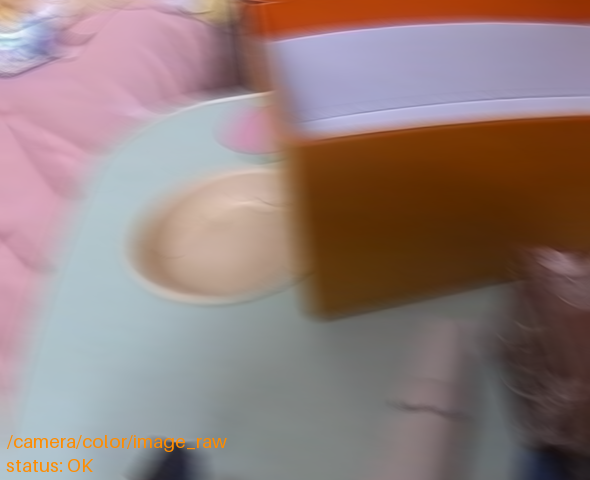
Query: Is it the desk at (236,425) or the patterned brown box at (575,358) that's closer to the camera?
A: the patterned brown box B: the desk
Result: A
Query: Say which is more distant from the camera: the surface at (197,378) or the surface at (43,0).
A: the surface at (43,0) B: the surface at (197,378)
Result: A
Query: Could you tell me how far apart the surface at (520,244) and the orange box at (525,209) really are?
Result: 1.6cm.
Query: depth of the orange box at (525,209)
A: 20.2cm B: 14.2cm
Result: B
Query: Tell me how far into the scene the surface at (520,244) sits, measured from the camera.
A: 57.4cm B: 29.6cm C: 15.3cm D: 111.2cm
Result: C
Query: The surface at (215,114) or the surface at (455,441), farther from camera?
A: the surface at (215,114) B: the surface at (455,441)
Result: A
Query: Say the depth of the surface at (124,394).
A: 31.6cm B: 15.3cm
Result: B
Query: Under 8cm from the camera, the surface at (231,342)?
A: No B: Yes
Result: A
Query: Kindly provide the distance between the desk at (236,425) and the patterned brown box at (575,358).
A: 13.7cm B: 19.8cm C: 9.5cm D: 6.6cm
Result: C
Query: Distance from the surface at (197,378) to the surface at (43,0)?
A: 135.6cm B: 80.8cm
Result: B
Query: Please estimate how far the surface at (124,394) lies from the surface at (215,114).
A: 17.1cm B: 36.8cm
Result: A
